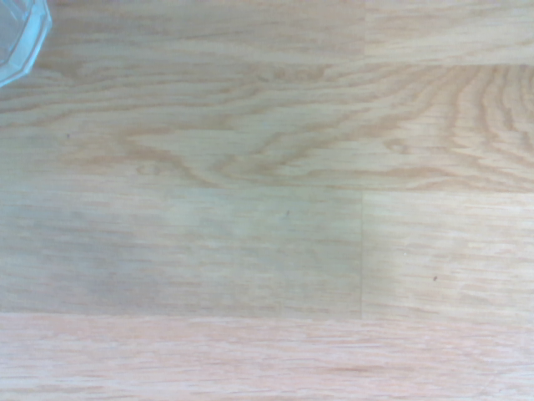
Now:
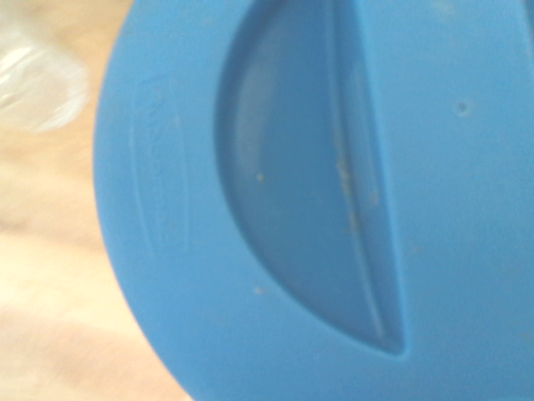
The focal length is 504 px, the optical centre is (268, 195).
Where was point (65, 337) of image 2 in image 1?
out of view
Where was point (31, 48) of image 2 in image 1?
out of view
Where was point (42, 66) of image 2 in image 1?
out of view
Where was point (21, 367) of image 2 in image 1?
out of view
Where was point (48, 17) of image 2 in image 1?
out of view
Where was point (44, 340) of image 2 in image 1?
out of view
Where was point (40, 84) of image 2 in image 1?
out of view
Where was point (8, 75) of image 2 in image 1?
out of view
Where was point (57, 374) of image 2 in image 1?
out of view
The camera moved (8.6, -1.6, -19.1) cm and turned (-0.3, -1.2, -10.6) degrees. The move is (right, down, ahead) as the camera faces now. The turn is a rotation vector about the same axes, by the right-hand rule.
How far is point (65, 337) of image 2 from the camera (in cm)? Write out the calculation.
In image 1: out of view, so can't triangulate
Depth ~ 39.0 cm
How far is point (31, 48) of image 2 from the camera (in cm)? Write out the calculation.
In image 1: out of view, so can't triangulate
Depth ~ 38.5 cm
